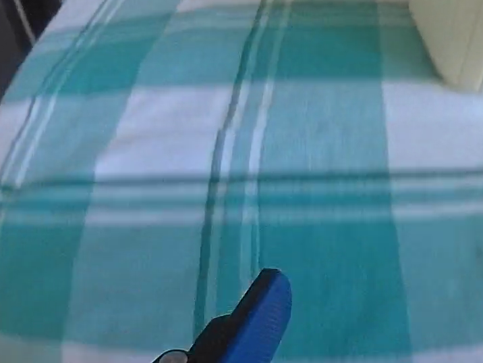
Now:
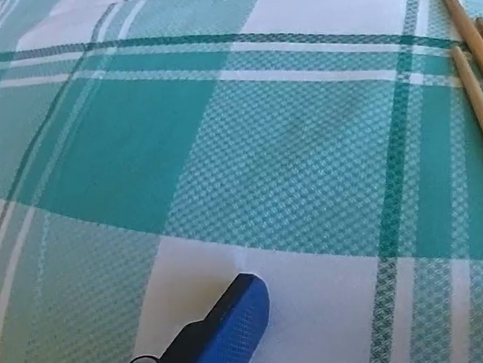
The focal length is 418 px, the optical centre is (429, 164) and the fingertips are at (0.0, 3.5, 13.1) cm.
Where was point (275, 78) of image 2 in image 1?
[443, 213]
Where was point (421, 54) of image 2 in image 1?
out of view
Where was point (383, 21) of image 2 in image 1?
out of view
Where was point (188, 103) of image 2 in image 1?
[377, 248]
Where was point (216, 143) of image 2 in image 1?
[424, 276]
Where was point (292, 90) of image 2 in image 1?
[464, 224]
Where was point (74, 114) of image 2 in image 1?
[246, 263]
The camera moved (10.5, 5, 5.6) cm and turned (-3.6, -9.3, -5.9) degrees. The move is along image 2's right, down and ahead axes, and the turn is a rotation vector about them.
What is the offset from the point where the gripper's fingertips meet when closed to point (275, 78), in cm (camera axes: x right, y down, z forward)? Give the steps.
In image 1: (443, 213)
Lens distortion: large, but it mostly cancels out here
With the camera's turn undone = (443, 213) rotated by (3.6, 9.3, 5.9) degrees = (508, 192)
Disparity in x = 508 − 275 = 233 px
Pixels from centre = 508 − 429 = 79 px
Depth = (focal length × move right − pixels from centre × move ahead) ÷ disparity = (418 × 10.5 − 79 × 5.6) ÷ 233 = (4389 − 442.4) ÷ 233 = 3946.6 ÷ 233 = 16.9 cm
Right of the camera ≈ -6.7 cm
Down from the camera ≈ -3.7 cm
From the fingertips = (right, down, depth) − fingertips = (-6.7, -3.7, 16.9) − (0.0, 3.5, 13.1) = (-6.7, -7.2, 3.8) cm
Would closing now pinch that exact spot? no
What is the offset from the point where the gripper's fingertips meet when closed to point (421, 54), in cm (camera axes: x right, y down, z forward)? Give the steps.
In image 1: out of view, so can't triangulate
Estimated depth ≈ 17.4 cm
Right of the camera = (x − centre x) × depth ÷ focal length = (421 − 429) × 17.4 ÷ 418 = -0.3 cm
Down from the camera = (y − centre y) × depth ÷ focal length = (54 − 164) × 17.4 ÷ 418 = -4.6 cm
From the fingertips = (right, down, depth) − fingertips = (-0.3, -4.6, 17.4) − (0.0, 3.5, 13.1) = (-0.3, -8.1, 4.3) cm
Would closing now pinch that exact spot? no
